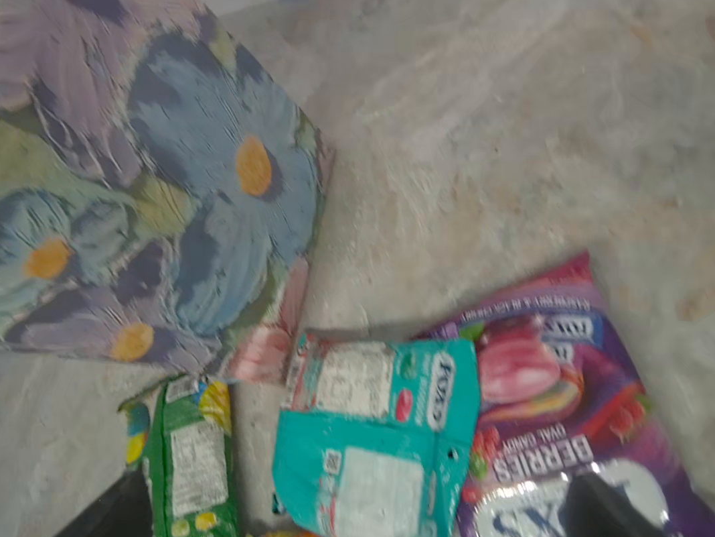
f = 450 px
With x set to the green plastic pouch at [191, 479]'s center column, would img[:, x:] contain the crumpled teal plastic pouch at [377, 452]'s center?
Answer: yes
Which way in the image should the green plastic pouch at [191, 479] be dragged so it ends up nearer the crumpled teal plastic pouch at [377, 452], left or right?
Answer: right
